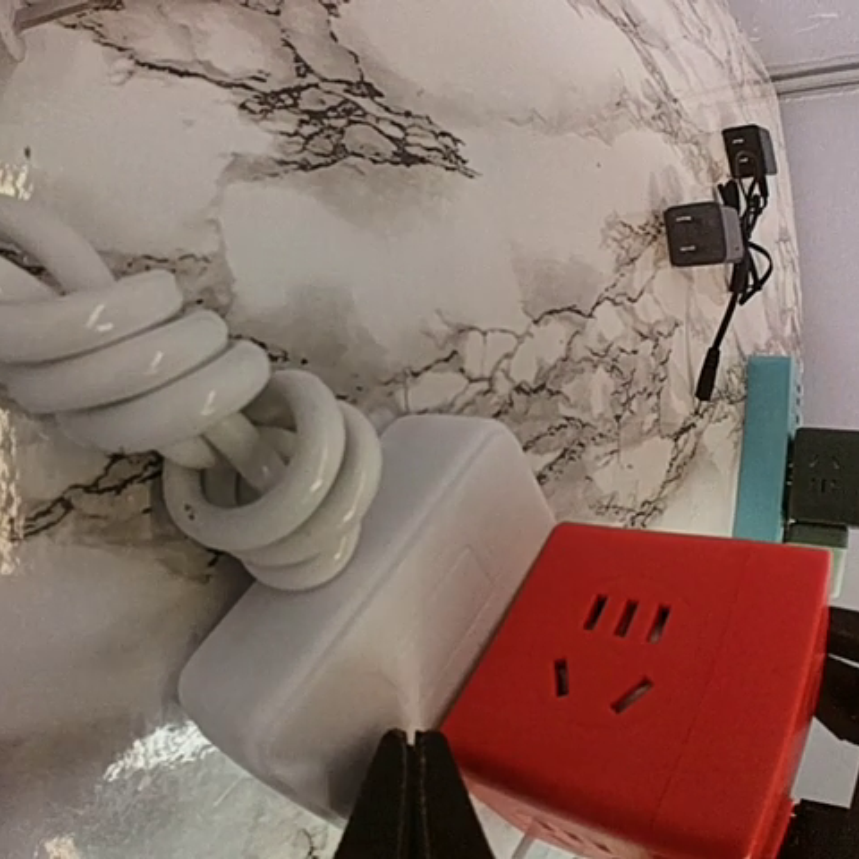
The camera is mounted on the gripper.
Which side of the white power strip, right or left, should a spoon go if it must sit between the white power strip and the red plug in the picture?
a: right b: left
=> a
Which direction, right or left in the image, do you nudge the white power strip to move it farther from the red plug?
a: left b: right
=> a
